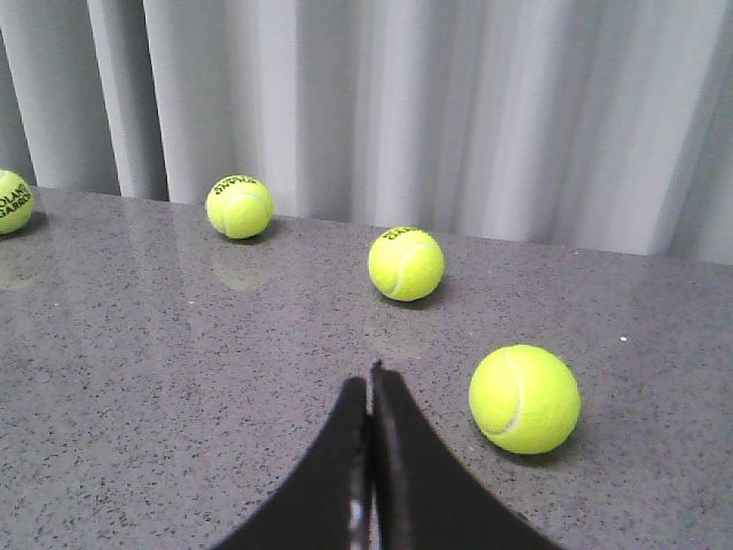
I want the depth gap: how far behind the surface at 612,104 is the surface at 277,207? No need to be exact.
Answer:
about 9 centimetres
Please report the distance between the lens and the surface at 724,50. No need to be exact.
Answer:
about 52 centimetres
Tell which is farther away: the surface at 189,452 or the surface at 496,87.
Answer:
the surface at 496,87
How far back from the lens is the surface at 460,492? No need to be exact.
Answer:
about 7 centimetres
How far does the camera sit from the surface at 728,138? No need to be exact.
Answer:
about 58 centimetres
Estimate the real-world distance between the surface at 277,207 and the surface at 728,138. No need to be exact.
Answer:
about 49 centimetres
